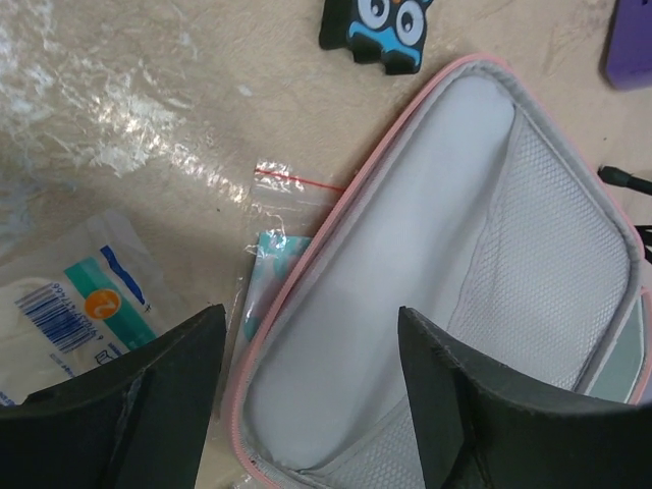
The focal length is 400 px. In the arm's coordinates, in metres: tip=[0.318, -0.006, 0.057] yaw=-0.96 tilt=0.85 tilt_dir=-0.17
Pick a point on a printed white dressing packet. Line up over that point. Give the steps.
Printed white dressing packet: at (87, 300)
Going straight down, the gripper lands at: (260, 284)
Gap right in the image ≈ -0.066 m
Gap up in the image ≈ 0.011 m, after correcting for the viewing angle (in raw pixels, the point is below the landing spot)
Image right, in the arm's axes = (cos(yaw), sin(yaw)) = (cos(-0.96), sin(-0.96)) = (0.574, -0.819)
Image up, in the arm's axes = (-sin(yaw), cos(yaw)) = (0.819, 0.574)
Move = gap right * image right + gap up * image up = -0.066 * (0.574, -0.819) + 0.011 * (0.819, 0.574) = (-0.029, 0.060) m
Goal = tip + move = (0.318, -0.006) + (-0.029, 0.060) = (0.289, 0.054) m
Distance to move = sqrt((-0.029)^2 + 0.060^2) = 0.067 m
Lined up before the move (within 0.02 m)? 0.067 >= 0.02, so no
